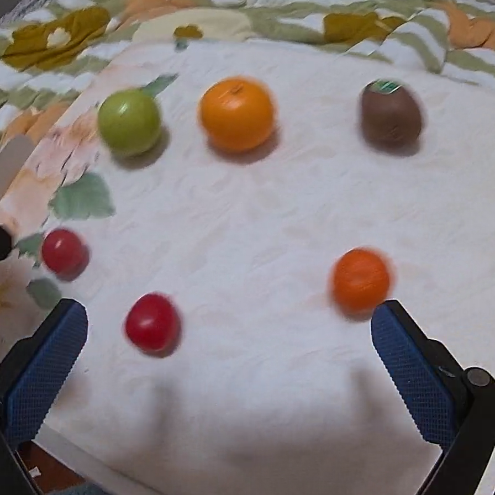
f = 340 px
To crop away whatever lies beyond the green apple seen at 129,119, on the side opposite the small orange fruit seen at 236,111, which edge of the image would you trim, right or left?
Left.

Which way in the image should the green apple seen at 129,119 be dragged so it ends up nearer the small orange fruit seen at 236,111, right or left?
Right.

